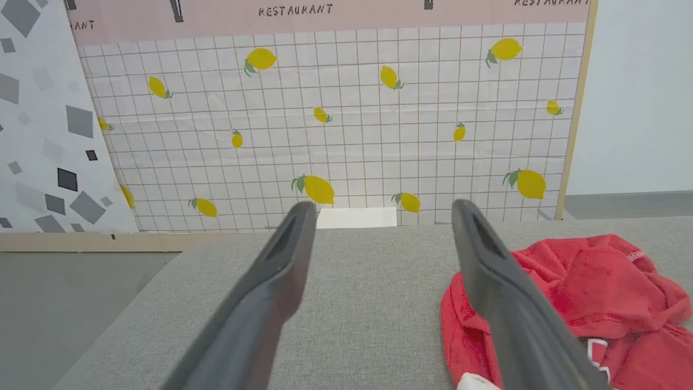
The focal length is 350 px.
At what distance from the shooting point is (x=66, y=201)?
107.3cm

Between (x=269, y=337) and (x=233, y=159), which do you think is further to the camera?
(x=233, y=159)

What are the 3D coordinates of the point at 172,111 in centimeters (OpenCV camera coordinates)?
(-44.9, -21.7, 92.1)

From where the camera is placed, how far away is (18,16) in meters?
0.847

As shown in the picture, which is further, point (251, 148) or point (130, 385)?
point (251, 148)

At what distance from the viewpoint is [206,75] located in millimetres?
871

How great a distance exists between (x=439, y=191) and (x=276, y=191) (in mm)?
453

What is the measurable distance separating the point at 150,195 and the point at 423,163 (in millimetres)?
784

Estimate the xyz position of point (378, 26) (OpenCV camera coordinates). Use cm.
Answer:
(7.4, -38.8, 79.0)

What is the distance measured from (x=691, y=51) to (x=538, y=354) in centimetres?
133.5

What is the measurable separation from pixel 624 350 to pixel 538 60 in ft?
2.440

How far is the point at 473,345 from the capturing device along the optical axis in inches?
10.36

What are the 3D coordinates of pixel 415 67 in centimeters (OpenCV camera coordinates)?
(16.5, -30.6, 81.9)

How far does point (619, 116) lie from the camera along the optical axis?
98.4 cm

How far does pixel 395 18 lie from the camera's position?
2.555ft

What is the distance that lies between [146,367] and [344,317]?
17.0 cm

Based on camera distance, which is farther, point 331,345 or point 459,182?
point 459,182

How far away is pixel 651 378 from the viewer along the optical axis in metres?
0.215

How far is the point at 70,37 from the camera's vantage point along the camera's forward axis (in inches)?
33.84

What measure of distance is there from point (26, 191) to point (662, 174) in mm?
1986

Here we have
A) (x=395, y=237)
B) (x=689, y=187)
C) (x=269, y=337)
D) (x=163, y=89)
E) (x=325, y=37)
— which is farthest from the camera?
(x=689, y=187)

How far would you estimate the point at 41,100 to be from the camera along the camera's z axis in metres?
0.936

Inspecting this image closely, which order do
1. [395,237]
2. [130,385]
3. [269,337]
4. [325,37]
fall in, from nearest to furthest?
[269,337], [130,385], [395,237], [325,37]
